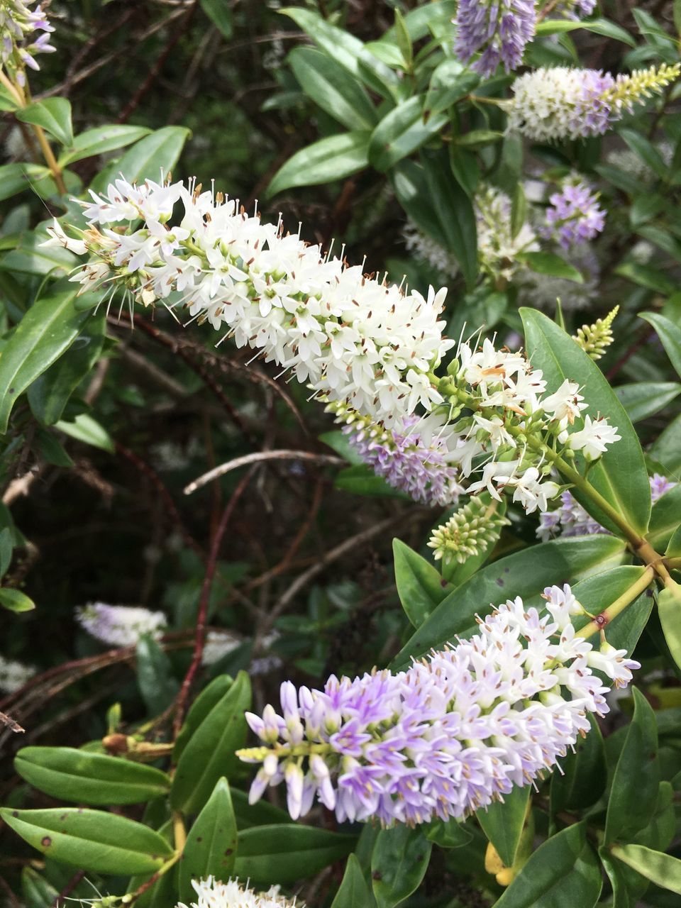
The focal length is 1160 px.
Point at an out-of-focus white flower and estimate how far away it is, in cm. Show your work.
Location: (120, 623)
Endpoints: (76, 619), (165, 628)
Apparent size = √((165 - 76)² + (628 - 619)²) = 89 px
Actual size ≈ 3.3 cm
Depth = focal length × actual size / apparent size = 1160 × 3.3 / 89 = 43.0 cm
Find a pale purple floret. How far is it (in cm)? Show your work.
Location: (440, 721)
Endpoints: (252, 787), (626, 658)
Apparent size = √((626 - 252)² + (787 - 658)²) = 396 px
Actual size ≈ 7.4 cm
Depth = focal length × actual size / apparent size = 1160 × 7.4 / 396 = 21.7 cm
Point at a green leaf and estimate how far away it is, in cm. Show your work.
Location: (513, 583)
Endpoints: (395, 657), (620, 539)
Apparent size = √((620 - 395)² + (657 - 539)²) = 254 px
Actual size ≈ 5.8 cm
Depth = focal length × actual size / apparent size = 1160 × 5.8 / 254 = 26.5 cm
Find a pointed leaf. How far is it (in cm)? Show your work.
Location: (602, 401)
Endpoints: (540, 312), (645, 528)
Apparent size = √((645 - 540)² + (528 - 312)²) = 240 px
Actual size ≈ 5.6 cm
Depth = focal length × actual size / apparent size = 1160 × 5.6 / 240 = 27.1 cm
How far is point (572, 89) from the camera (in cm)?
33.4
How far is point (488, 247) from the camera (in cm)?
36.3
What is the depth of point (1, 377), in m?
0.281
